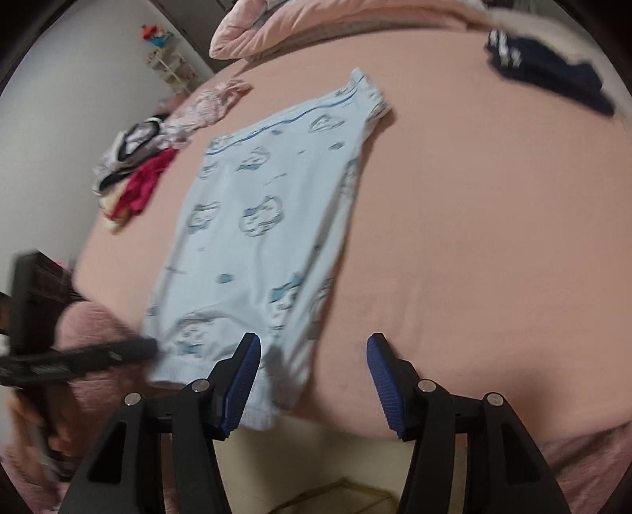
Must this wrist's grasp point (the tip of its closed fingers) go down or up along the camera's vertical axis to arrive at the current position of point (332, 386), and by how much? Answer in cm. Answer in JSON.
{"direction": "down", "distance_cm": 2.7}

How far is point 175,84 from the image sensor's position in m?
1.626

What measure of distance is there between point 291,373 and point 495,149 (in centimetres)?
22.3

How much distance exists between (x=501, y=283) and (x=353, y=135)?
16.3 cm

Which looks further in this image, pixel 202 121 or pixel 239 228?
pixel 202 121

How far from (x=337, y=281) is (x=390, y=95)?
0.237 meters

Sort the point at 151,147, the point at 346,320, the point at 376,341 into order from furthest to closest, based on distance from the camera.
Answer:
the point at 151,147
the point at 346,320
the point at 376,341

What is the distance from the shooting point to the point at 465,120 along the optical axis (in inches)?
6.39

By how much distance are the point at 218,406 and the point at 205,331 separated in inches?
4.20

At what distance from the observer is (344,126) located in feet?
0.649

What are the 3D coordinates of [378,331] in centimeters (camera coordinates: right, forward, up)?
(3.3, 12.6, -3.2)

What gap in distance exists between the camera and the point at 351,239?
0.520 ft

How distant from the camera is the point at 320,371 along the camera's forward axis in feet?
0.424

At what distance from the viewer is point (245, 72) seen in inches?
25.33

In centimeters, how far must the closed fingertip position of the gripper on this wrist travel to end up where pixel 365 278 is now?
4.5

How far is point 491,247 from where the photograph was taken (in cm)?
11.6

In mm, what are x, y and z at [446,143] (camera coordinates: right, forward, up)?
(107, 160, 106)

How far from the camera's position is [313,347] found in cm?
13.7

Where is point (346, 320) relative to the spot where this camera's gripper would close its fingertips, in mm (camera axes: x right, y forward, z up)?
(16, 7, 9)

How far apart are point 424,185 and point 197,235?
21.2 cm

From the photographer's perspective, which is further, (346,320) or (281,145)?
(281,145)

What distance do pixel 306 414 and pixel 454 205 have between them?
158 mm

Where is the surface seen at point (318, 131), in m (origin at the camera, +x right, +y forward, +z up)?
(0.001, 0.211, 0.138)

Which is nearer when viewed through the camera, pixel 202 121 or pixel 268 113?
pixel 268 113

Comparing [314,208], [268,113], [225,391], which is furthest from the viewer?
[268,113]

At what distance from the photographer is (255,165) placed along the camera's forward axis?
0.229m

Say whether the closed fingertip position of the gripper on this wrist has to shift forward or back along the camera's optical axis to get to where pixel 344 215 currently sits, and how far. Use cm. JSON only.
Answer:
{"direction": "forward", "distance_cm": 3.4}
